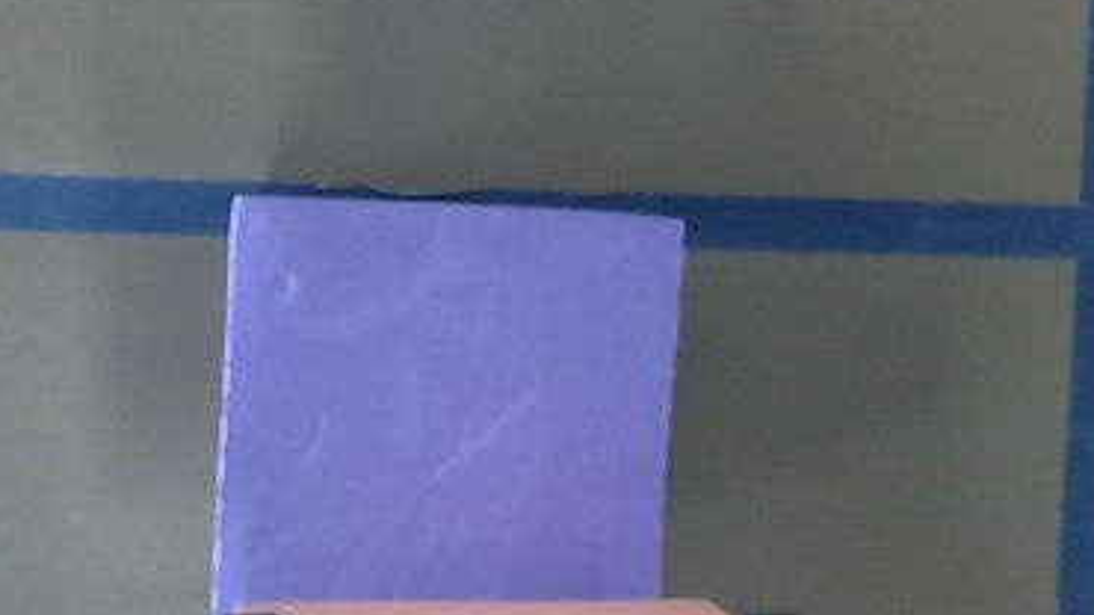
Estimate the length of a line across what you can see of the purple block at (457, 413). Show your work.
Real span ≈ 6.1 cm
Endpoints: (221, 403), (670, 423)
Span in the image = √((670 - 221)² + (423 - 403)²) = 449 px
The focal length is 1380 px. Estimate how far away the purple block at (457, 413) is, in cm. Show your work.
Depth = focal length × real span / span in the image = 1380 × 6.1 / 449 = 18.7 cm
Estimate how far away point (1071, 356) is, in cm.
25.5
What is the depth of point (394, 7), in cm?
24.4
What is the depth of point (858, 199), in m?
0.251
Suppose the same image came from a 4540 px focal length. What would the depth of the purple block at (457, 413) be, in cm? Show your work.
Depth = focal length × real span / span in the image = 4540 × 6.1 / 449 = 61.7 cm
